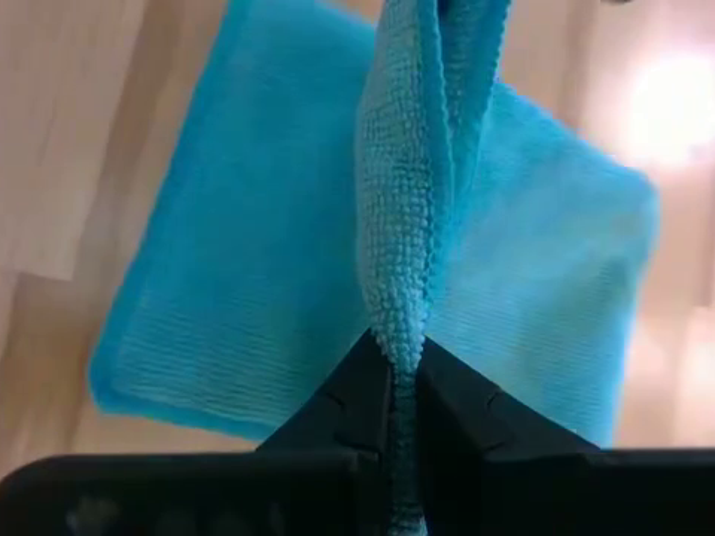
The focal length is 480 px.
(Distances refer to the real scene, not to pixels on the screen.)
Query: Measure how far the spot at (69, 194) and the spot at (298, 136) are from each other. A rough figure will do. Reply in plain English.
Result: The distance is about 73 mm.
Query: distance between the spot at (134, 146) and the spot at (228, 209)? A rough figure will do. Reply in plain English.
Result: roughly 34 mm
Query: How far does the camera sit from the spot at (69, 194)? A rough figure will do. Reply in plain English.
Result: The spot at (69, 194) sits about 144 mm away.
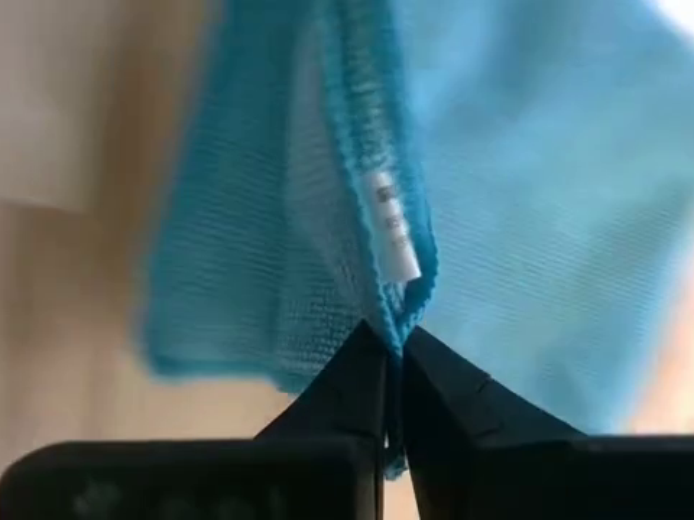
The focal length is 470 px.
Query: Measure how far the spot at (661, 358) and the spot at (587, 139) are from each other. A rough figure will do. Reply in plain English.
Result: The distance is about 128 mm.
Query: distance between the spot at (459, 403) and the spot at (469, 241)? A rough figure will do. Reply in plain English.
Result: roughly 97 mm
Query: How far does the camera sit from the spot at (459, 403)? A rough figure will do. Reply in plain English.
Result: The spot at (459, 403) sits about 67 mm away.
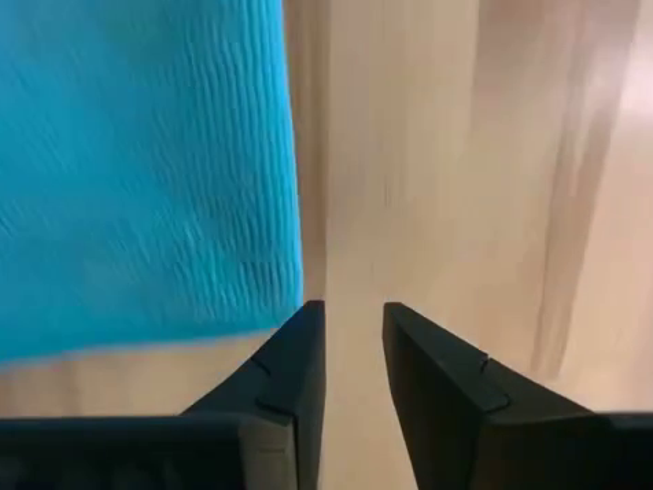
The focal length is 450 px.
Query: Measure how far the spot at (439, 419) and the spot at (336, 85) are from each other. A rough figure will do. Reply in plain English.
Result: The distance is about 86 mm.
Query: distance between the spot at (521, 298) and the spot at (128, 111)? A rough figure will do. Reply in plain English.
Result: roughly 140 mm
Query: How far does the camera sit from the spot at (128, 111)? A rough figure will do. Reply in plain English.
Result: The spot at (128, 111) sits about 105 mm away.
